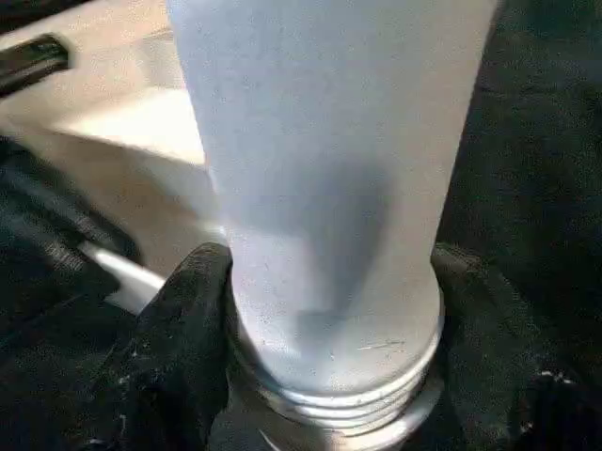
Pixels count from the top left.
distance from camera to the tube at pixel (319, 169) (centimeters) = 5.1
depth to the spot at (245, 354) (centimeters) = 7.9
lens-to-spot at (288, 298) distance (centimeters) = 6.8
